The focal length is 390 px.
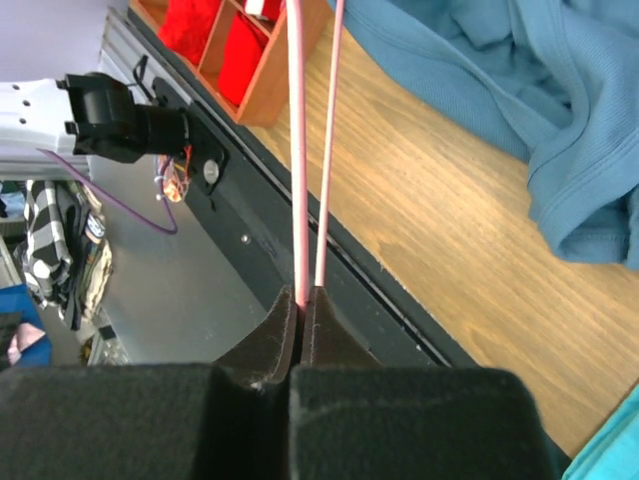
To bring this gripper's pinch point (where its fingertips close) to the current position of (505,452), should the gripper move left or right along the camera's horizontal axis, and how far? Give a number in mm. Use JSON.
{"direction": "right", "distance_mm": 20}

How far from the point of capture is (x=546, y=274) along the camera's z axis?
0.895 feet

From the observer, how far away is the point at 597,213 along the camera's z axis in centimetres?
22.1

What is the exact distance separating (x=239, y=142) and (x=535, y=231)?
1.116ft

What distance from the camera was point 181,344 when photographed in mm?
610

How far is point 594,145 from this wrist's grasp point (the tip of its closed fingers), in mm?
164

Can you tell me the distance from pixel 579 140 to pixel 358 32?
171 millimetres

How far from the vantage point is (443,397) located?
32 millimetres

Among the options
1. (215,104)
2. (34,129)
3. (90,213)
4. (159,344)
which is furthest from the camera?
(90,213)

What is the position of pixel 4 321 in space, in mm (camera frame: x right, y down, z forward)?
(-1305, 325, 1590)

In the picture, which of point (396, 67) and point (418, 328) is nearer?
point (396, 67)

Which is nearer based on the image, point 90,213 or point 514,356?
point 514,356

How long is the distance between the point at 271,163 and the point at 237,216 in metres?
0.086

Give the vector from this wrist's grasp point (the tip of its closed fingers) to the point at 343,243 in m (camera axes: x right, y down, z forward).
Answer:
(0.028, -0.018, 0.240)

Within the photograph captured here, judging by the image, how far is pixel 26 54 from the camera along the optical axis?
610mm

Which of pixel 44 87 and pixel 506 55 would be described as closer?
pixel 506 55

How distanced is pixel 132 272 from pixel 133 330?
0.112 meters

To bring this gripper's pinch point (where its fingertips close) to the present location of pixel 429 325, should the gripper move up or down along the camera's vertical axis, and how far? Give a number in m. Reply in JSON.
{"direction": "down", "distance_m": 0.053}

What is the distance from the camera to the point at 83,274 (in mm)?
744

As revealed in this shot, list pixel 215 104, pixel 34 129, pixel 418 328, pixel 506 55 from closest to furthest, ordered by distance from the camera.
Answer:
pixel 506 55
pixel 418 328
pixel 34 129
pixel 215 104

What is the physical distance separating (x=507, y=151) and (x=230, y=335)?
1.327 ft

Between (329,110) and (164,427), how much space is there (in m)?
0.363

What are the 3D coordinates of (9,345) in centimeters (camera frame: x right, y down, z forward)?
(-124.2, 41.0, 153.8)

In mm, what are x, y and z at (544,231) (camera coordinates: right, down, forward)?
(124, -6, 217)

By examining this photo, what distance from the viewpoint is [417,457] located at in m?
0.029

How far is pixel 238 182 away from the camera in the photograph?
0.478 meters

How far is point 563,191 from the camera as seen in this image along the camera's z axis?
0.202 m
